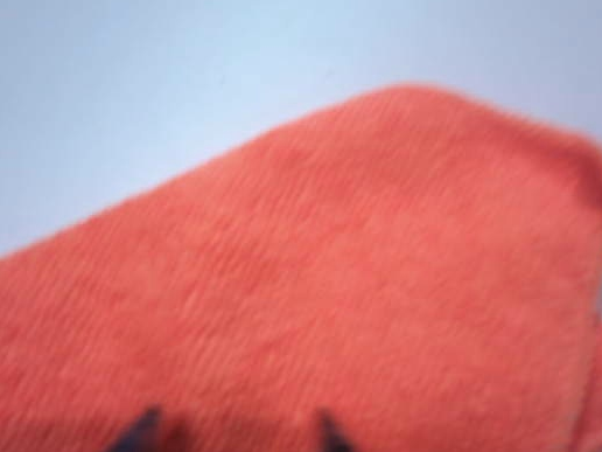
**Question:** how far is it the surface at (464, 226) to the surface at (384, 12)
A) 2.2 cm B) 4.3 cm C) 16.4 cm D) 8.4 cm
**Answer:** D)

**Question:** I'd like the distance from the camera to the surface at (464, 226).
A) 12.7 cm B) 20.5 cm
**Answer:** A)

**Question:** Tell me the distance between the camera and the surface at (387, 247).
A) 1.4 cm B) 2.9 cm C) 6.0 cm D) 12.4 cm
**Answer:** D)

